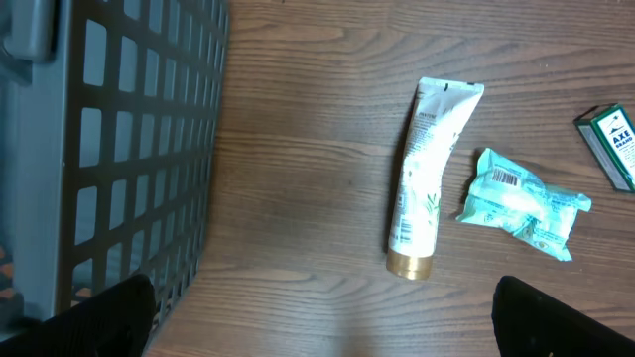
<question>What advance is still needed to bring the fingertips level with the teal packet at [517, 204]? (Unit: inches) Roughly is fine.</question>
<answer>8 inches</answer>
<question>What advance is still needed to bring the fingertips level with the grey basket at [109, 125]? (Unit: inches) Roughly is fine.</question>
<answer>3 inches</answer>
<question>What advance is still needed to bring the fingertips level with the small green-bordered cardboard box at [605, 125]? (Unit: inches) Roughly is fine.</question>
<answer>9 inches</answer>
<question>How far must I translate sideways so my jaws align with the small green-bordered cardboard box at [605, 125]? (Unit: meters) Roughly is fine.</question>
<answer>Right 0.29 meters</answer>
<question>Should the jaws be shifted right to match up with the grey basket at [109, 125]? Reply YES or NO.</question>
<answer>NO</answer>
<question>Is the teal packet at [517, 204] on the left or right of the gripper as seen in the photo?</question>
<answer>Right</answer>
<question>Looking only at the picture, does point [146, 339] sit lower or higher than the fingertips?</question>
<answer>Lower</answer>
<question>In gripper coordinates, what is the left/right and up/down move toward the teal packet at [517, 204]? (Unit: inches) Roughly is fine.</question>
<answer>Right 8 inches / down 4 inches</answer>
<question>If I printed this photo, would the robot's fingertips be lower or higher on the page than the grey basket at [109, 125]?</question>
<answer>Lower</answer>
